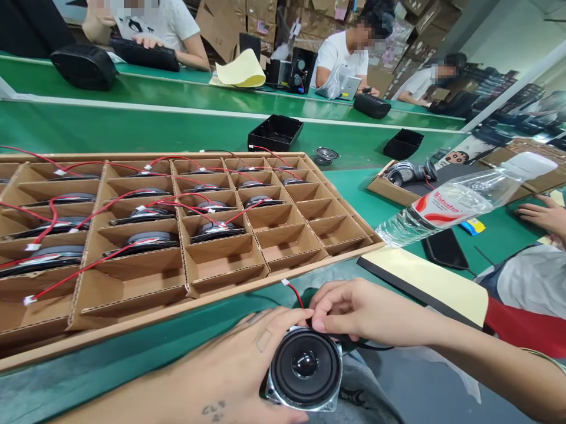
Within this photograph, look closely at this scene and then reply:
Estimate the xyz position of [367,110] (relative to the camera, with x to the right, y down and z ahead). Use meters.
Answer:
(0.502, -0.789, 1.042)

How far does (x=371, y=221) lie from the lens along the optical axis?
0.390 meters

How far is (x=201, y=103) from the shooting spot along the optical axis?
4.412 ft

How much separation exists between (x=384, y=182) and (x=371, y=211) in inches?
3.66

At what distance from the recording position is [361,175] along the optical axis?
497 mm

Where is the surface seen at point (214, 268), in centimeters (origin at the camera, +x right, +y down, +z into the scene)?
(-8.9, 9.9, 24.8)

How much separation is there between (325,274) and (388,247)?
0.147 m

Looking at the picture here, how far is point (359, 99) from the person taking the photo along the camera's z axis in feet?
3.646

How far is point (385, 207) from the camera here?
41.0 cm

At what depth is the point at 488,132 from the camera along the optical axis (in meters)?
0.422

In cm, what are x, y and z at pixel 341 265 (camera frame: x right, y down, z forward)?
(9.3, 11.1, 28.2)

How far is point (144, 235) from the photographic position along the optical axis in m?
0.223

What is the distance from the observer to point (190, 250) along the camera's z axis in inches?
8.18

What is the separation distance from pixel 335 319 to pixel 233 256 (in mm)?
158

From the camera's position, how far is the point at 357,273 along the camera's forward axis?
274 millimetres
